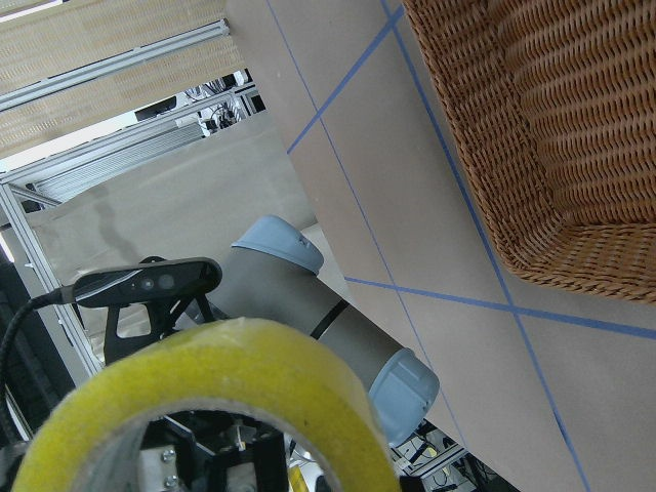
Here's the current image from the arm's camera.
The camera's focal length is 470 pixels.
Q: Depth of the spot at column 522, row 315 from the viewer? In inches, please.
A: approx. 23.7 inches
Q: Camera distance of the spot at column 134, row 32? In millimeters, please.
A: approx. 1653 millimeters
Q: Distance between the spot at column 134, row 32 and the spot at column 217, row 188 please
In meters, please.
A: approx. 0.610 meters
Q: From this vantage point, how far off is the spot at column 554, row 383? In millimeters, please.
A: approx. 606 millimeters
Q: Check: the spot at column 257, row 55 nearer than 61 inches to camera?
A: yep
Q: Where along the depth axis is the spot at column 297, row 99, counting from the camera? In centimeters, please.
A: approx. 105.6 centimeters
